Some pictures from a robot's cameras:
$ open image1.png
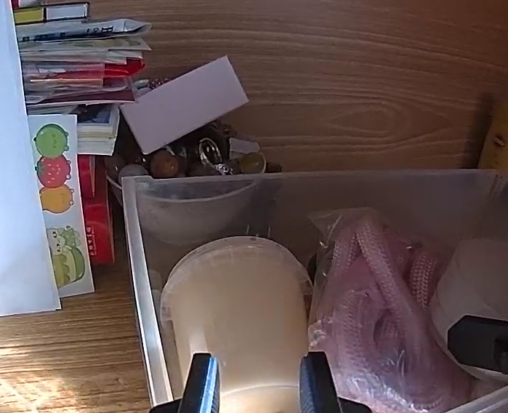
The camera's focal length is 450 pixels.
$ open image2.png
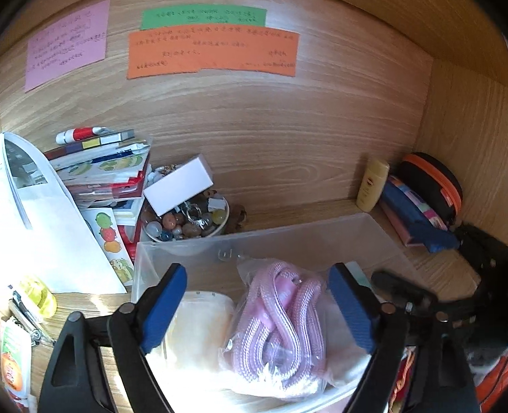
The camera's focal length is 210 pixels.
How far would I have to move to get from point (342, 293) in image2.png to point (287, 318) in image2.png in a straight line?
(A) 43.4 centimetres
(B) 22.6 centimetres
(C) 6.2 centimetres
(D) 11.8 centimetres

(C) 6.2 centimetres

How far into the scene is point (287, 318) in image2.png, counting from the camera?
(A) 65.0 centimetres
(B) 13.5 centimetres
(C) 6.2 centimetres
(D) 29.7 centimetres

(B) 13.5 centimetres

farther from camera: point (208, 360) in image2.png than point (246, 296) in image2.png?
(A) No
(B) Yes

(A) No

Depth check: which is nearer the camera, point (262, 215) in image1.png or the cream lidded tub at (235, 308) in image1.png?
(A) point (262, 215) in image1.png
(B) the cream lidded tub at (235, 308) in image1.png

(B) the cream lidded tub at (235, 308) in image1.png

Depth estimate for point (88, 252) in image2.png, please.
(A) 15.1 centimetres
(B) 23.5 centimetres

(A) 15.1 centimetres

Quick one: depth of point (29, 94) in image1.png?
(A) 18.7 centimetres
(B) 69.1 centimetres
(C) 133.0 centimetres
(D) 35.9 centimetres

(A) 18.7 centimetres

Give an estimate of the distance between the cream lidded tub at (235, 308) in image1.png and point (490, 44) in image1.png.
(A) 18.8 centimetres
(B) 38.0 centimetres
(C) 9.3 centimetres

(B) 38.0 centimetres

